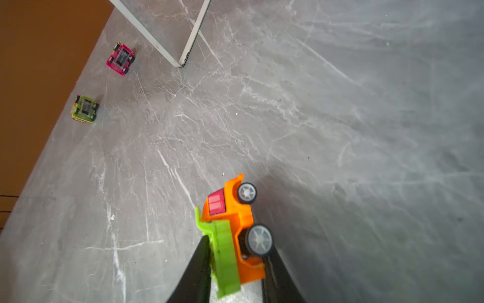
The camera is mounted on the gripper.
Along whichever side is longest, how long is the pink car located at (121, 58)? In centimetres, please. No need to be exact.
4 centimetres.
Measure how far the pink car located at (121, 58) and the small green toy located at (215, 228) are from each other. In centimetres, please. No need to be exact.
My estimate is 34 centimetres.
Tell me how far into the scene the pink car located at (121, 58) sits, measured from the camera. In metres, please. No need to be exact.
About 0.30 metres from the camera.
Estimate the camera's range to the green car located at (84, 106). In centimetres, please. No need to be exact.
Around 31 centimetres.
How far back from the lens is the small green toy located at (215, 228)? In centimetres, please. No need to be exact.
Roughly 8 centimetres from the viewpoint.
